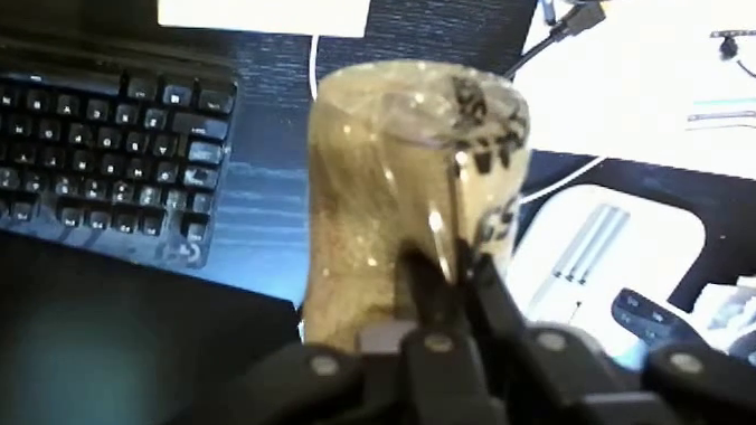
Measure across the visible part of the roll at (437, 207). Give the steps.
Physical span ≈ 4.3 cm
Edges: (308, 203), (515, 210)
Apparent span = sqrt((515 - 308)^2 + (210 - 203)^2) = 207 px
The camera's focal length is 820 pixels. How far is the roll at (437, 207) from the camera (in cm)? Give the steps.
Depth = focal length * physical span / apparent span = 820 * 4.3 / 207 = 17.0 cm
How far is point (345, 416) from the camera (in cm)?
11.8
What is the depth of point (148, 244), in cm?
59.6
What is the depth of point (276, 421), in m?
0.107
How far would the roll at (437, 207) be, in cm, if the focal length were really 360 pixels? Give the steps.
Depth = focal length * physical span / apparent span = 360 * 4.3 / 207 = 7.5 cm
